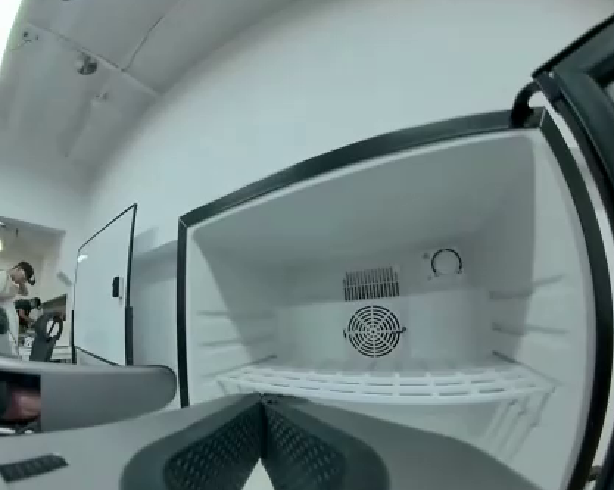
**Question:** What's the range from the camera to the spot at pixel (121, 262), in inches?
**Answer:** 34.9

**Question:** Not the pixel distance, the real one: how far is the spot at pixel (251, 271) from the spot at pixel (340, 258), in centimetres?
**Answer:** 15.0

